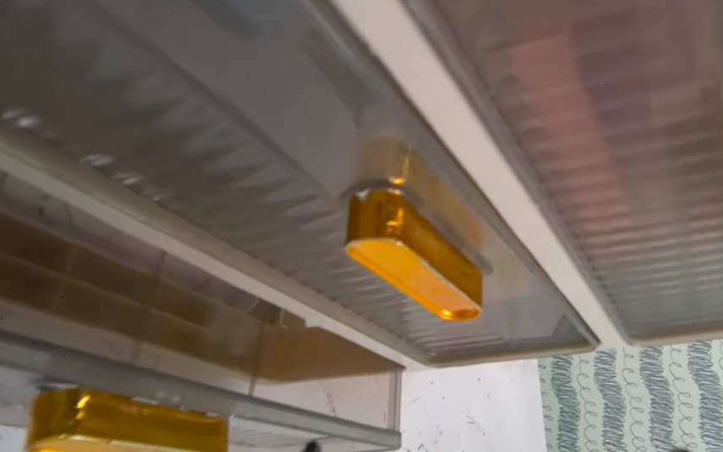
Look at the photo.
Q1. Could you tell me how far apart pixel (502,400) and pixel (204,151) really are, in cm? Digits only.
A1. 48.4

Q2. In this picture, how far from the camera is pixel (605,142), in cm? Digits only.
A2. 8.3

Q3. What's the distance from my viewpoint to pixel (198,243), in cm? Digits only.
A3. 11.6

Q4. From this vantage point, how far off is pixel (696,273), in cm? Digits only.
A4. 11.4

